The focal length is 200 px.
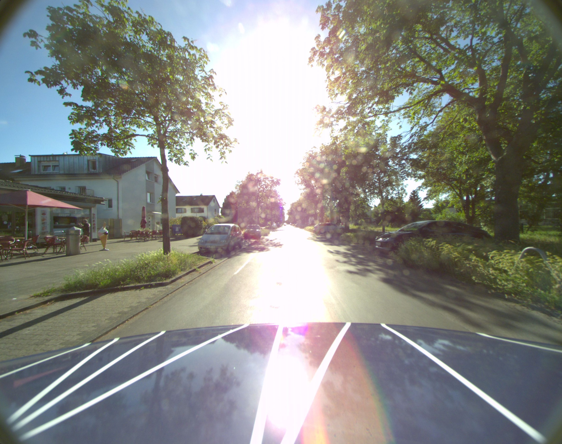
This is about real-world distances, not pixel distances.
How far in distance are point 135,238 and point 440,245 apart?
81.3 feet

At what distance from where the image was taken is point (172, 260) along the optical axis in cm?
704

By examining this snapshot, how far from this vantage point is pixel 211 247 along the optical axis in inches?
401

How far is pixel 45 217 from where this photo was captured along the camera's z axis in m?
12.1

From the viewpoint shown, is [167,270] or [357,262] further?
[357,262]

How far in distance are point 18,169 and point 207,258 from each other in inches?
1258

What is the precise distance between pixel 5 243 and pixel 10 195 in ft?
14.2

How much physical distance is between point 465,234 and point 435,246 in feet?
11.0

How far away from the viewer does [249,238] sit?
21.8 metres

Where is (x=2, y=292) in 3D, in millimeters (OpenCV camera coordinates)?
(-6684, 1639, 4719)

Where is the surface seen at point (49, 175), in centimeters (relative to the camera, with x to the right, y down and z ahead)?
(-2382, -497, 2022)

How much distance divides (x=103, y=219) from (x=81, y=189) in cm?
694

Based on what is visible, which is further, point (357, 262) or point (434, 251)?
point (357, 262)

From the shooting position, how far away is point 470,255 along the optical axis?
16.9 feet

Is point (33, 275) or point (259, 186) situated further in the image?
point (259, 186)

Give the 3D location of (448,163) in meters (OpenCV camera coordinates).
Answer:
(13.80, -5.00, 16.32)

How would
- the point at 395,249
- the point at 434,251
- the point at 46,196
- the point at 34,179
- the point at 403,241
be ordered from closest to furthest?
1. the point at 434,251
2. the point at 395,249
3. the point at 403,241
4. the point at 46,196
5. the point at 34,179

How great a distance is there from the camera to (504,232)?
6.50 m

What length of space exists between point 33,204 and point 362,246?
16.9m

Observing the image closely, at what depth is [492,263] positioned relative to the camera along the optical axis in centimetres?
490

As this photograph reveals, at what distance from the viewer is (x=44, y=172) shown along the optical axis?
21.1 metres

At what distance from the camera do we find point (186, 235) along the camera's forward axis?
2010 centimetres

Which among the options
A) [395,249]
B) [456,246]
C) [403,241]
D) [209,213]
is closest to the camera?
[456,246]
